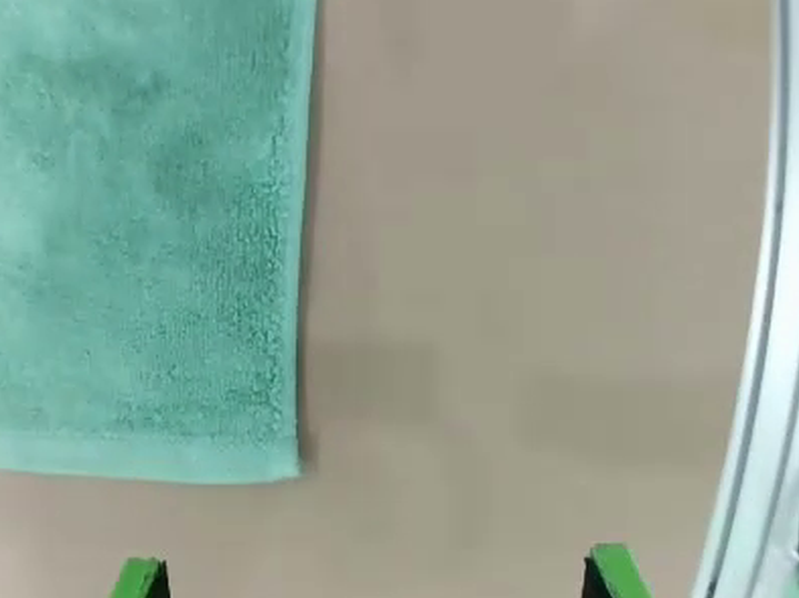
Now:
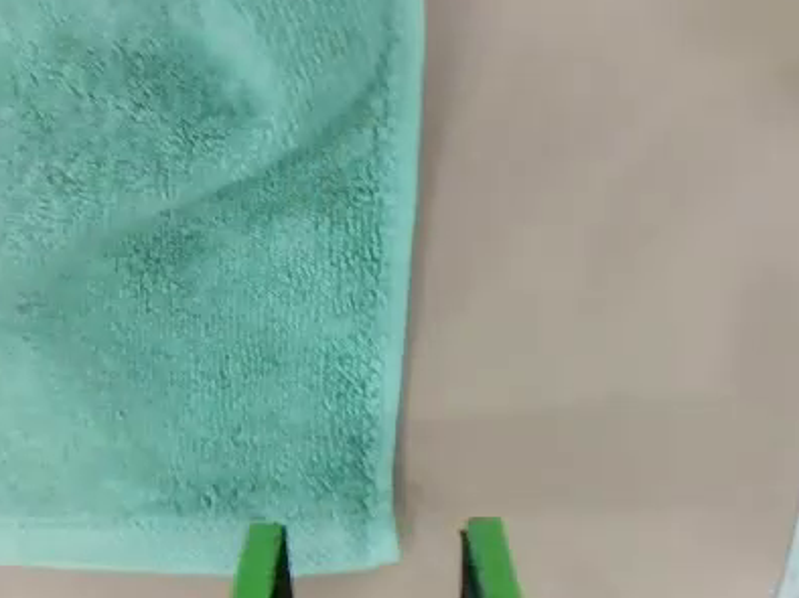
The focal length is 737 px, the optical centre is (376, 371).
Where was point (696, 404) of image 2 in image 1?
[636, 298]
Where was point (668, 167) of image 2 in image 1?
[611, 97]
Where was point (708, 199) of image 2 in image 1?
[647, 125]
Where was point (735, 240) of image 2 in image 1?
[671, 160]
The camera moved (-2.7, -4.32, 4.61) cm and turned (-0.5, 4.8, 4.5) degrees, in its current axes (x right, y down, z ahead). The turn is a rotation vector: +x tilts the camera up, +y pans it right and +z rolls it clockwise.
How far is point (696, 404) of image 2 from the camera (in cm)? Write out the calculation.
Match in image 1: (636, 298)
Lens distortion: too large to triangulate
Depth: about 20.2 cm
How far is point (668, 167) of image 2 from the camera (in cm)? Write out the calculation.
Match in image 1: (611, 97)
Lens distortion: too large to triangulate
Depth: about 18.4 cm
